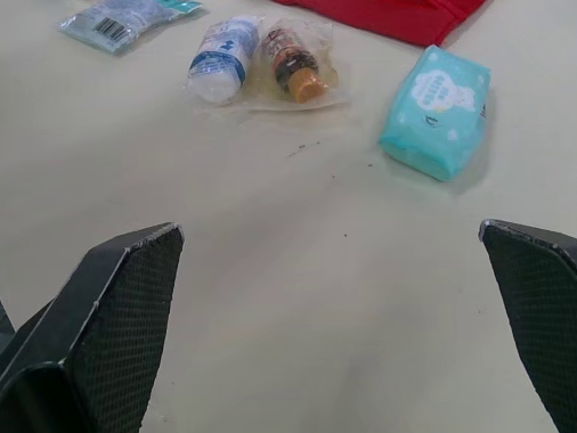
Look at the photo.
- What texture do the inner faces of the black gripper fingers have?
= They have a fine, grid-like texture.
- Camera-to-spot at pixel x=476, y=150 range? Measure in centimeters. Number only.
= 23.2
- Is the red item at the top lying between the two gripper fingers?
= No, it's beyond them
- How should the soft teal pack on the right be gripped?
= Gently, by its sides, without crushing it
